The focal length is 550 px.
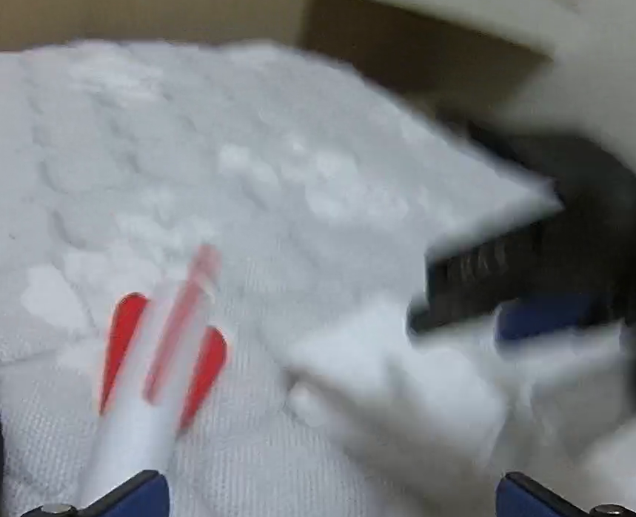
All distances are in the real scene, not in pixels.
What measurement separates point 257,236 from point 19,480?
210mm

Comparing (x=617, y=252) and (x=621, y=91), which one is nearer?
(x=617, y=252)

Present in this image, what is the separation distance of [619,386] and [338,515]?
118 mm

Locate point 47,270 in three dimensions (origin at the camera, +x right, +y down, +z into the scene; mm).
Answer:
(-146, 2, 276)

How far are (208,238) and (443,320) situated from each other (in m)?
0.19

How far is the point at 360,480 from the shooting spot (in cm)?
21.8

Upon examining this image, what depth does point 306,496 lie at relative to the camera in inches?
8.08

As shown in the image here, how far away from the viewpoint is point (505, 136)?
0.76 metres

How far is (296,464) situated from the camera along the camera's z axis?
217 millimetres

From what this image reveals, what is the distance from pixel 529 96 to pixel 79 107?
1364 mm

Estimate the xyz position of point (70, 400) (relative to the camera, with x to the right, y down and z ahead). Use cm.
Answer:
(-10.5, 5.7, 21.2)

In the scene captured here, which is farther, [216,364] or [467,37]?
[467,37]

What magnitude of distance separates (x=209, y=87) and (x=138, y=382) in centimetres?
43.5

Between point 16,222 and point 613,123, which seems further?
point 613,123

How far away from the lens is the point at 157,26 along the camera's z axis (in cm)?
70.9

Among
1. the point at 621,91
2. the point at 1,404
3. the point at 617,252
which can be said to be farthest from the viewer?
the point at 621,91

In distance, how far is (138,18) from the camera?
687mm

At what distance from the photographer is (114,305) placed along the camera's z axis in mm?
266

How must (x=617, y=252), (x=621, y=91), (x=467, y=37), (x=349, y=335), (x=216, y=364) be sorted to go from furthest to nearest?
1. (x=467, y=37)
2. (x=621, y=91)
3. (x=349, y=335)
4. (x=216, y=364)
5. (x=617, y=252)

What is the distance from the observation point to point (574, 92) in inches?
54.21

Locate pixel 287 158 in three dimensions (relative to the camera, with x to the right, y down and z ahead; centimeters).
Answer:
(-2.5, -8.3, 45.3)

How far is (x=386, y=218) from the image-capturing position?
0.41 metres

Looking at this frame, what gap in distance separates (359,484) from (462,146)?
46.3 centimetres
